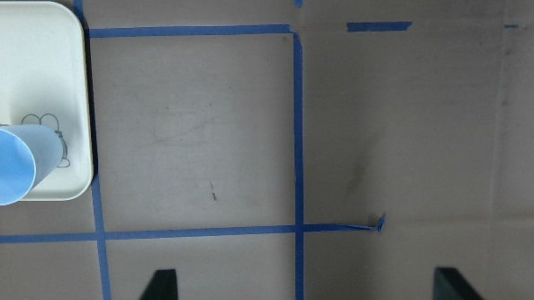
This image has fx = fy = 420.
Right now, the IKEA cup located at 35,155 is 346 millimeters from the gripper tips.
